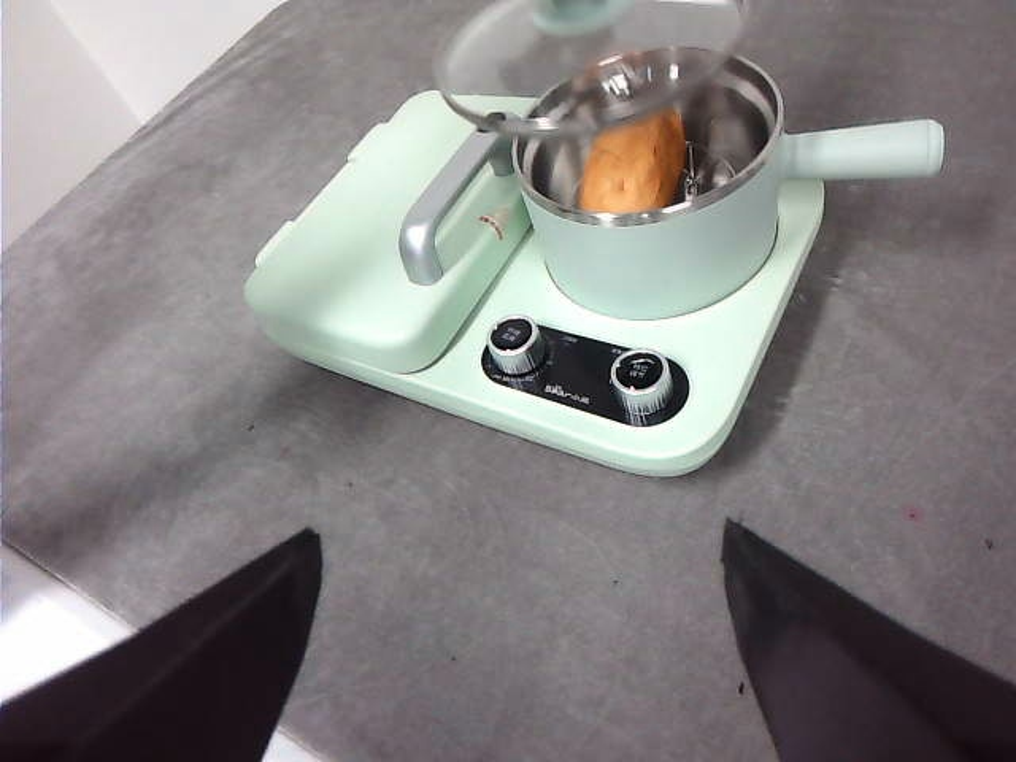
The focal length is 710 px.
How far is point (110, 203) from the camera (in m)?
0.809
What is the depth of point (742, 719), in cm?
35.1
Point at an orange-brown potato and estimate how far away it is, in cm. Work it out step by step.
Pixel: (637, 159)
Opposite edges: (586, 161), (685, 161)
Apparent size = 685 - 586 = 99 px
Physical size ≈ 6.0 cm
Depth = focal length × physical size / apparent size = 710 × 6.0 / 99 = 43.0 cm
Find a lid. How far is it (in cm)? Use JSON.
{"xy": [615, 83], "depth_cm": 45.4}
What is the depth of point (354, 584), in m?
0.447
